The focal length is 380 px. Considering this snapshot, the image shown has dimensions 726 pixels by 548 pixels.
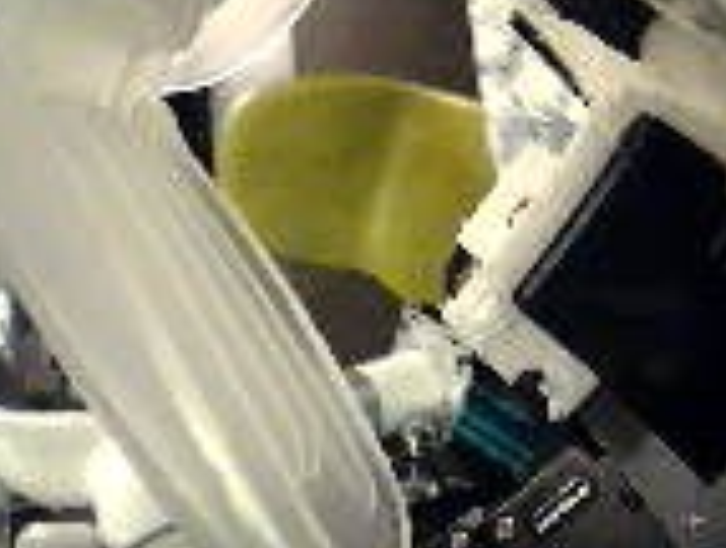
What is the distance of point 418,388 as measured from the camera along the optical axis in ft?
1.620

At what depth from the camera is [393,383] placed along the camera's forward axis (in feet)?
1.584

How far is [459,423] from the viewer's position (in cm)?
52.4

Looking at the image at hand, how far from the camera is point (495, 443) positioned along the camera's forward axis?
0.479m

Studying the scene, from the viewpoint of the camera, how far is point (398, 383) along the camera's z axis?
485 millimetres

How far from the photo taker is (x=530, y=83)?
1.095 ft

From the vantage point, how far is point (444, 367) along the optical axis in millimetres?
521

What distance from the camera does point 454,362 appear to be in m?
0.520

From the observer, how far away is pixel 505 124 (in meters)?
0.365
